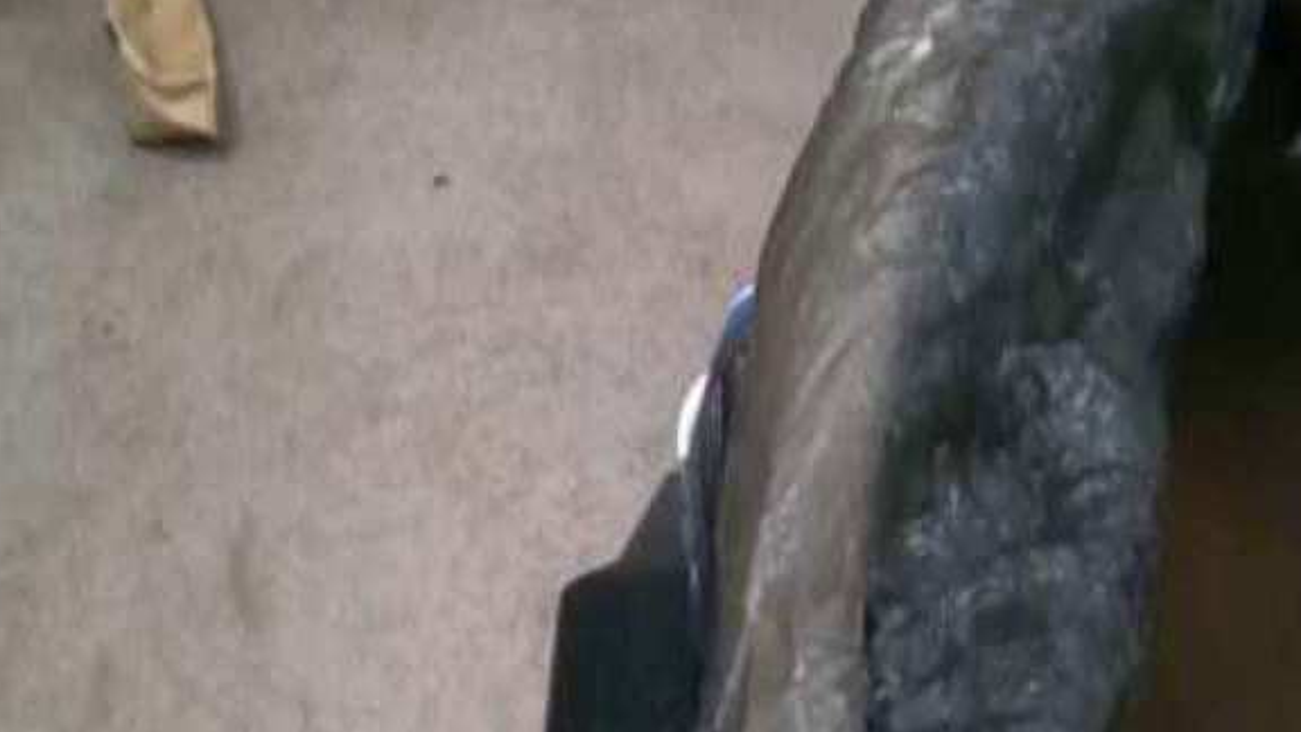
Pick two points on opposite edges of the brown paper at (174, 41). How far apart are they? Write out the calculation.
Real span ≈ 7.5 cm
Edges: (117, 54), (210, 34)
Apparent span = √((210 − 117)² + (54 − 34)²) = 95 px
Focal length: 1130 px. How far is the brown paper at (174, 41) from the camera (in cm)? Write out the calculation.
Distance = focal length × real span / apparent span = 1130 × 7.5 / 95 = 89.2 cm
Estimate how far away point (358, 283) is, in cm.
86.9
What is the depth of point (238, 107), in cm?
98.5
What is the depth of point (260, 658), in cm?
66.9
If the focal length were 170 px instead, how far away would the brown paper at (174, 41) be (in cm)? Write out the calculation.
Distance = focal length × real span / apparent span = 170 × 7.5 / 95 = 13.4 cm
